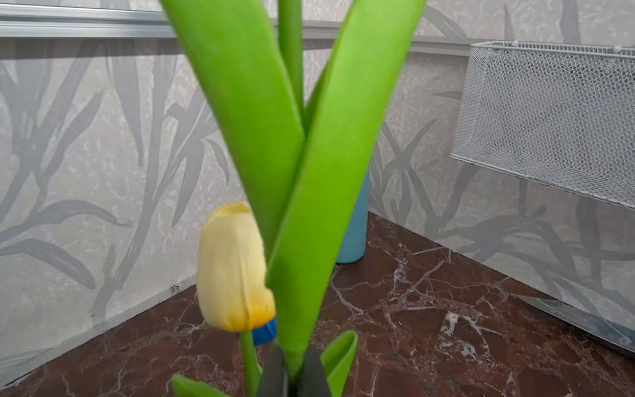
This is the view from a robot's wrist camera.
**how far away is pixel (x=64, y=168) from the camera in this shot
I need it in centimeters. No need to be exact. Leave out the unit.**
42

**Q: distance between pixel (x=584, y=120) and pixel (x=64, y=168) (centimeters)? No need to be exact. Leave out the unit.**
75

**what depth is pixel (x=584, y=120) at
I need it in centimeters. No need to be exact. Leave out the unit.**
54

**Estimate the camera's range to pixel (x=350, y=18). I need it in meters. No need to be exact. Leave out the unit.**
0.06

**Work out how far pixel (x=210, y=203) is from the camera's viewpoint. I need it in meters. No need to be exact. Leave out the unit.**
0.61

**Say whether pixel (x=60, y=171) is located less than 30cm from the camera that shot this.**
No.

